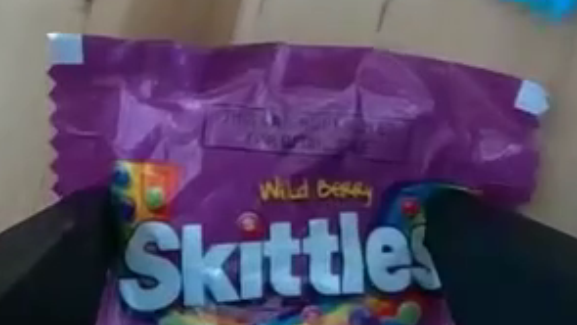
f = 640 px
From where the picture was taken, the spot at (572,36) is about 11.4 centimeters away.
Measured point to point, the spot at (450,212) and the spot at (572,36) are 4.0 centimeters apart.
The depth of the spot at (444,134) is 10.5 centimeters.
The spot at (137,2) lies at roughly 10.3 centimeters from the camera.
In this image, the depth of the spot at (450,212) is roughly 10.2 centimeters.
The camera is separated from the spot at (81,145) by 10.0 centimeters.
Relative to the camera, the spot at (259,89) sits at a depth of 10.0 centimeters.
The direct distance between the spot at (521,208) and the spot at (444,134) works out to 2.5 centimeters.
